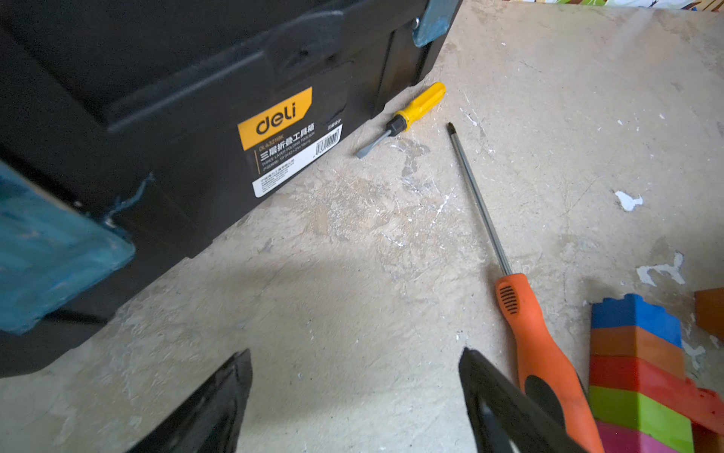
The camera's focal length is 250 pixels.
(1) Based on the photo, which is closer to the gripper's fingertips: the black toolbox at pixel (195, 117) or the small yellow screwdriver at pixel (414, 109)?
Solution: The black toolbox
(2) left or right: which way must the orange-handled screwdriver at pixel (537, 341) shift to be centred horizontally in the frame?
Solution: Left
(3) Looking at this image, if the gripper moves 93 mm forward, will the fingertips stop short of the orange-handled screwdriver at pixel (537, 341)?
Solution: No
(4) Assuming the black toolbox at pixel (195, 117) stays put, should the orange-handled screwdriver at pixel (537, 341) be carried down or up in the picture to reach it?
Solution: Up
